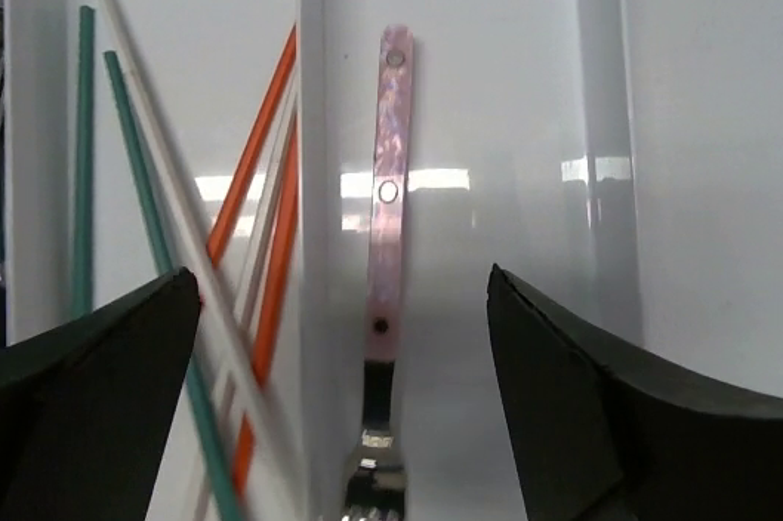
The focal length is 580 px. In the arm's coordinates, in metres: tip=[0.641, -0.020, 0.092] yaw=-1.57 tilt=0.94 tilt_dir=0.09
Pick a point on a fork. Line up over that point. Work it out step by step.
Fork: pixel (373, 512)
Spot straight below the gripper: (368, 273)
Gap right in the picture ≈ 0.003 m
Gap up in the picture ≈ -0.086 m
Picture right, in the arm's axes = (cos(yaw), sin(yaw)) = (cos(-1.57), sin(-1.57)) = (0.001, -1.000)
Picture up, in the arm's axes = (-sin(yaw), cos(yaw)) = (1.000, 0.001)
Move = gap right × picture right + gap up × picture up = 0.003 × (0.001, -1.000) + (-0.086) × (1.000, 0.001) = (-0.086, -0.003) m
Target = tip + move = (0.641, -0.020) + (-0.086, -0.003) = (0.555, -0.023) m
Distance to move = √((-0.086)² + (-0.003)²) = 0.086 m
Lined up before moving (within 0.02 m)? 0.086 ≥ 0.02, so no
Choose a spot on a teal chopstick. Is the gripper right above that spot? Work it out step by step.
Teal chopstick: pixel (233, 520)
Spot straight below the gripper: (368, 273)
Gap right in the picture ≈ -0.048 m
Gap up in the picture ≈ -0.090 m
Picture right, in the arm's axes = (cos(yaw), sin(yaw)) = (cos(-1.57), sin(-1.57)) = (0.001, -1.000)
Picture up, in the arm's axes = (-sin(yaw), cos(yaw)) = (1.000, 0.001)
Move = gap right × picture right + gap up × picture up = -0.048 × (0.001, -1.000) + (-0.090) × (1.000, 0.001) = (-0.090, 0.048) m
Target = tip + move = (0.641, -0.020) + (-0.090, 0.048) = (0.551, 0.028) m
Distance to move = √((-0.090)² + 0.048²) = 0.102 m
Lined up (within 0.02 m)? 0.102 ≥ 0.02, so no
